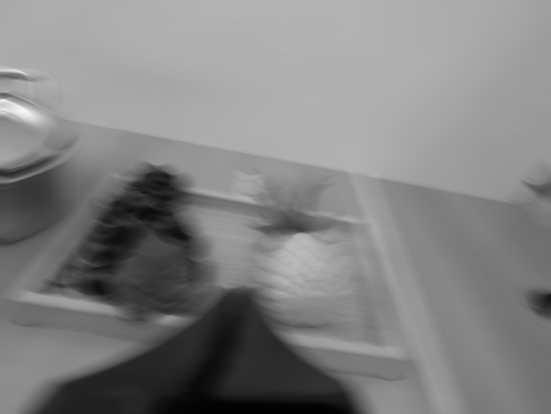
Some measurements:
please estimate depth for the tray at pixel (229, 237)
31.4 cm
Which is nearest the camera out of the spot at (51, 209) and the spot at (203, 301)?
The spot at (203, 301)
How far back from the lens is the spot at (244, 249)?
30.5 cm
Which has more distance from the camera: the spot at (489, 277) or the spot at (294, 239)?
The spot at (489, 277)
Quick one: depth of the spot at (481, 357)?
27.1 cm
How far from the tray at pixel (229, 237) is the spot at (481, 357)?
23.7 cm
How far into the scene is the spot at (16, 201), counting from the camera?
25.0 cm
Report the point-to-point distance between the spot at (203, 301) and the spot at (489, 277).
30.3 cm
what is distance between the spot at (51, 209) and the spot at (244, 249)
17.6 cm
